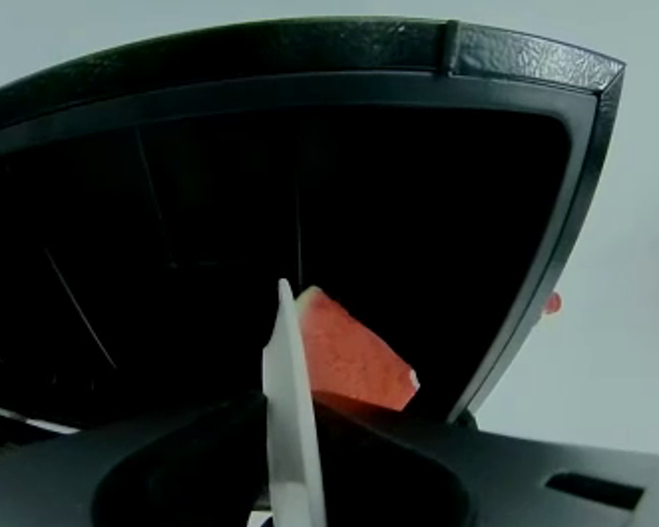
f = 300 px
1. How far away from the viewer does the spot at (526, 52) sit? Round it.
10 cm
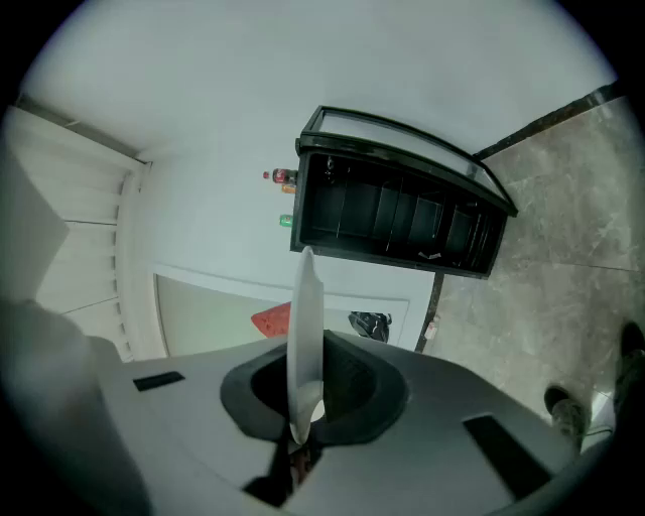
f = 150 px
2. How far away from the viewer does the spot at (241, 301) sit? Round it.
97 cm
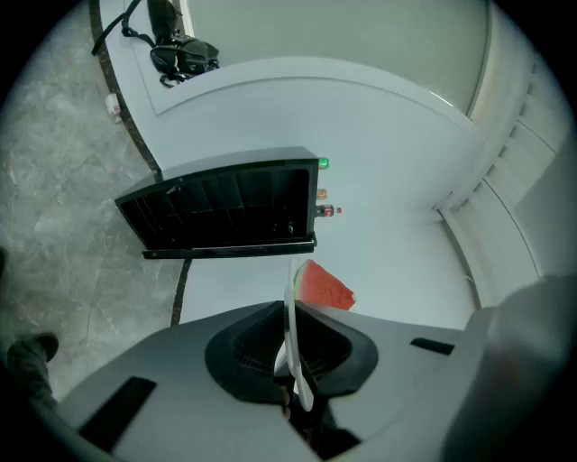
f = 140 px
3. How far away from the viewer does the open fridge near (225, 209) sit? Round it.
84 cm
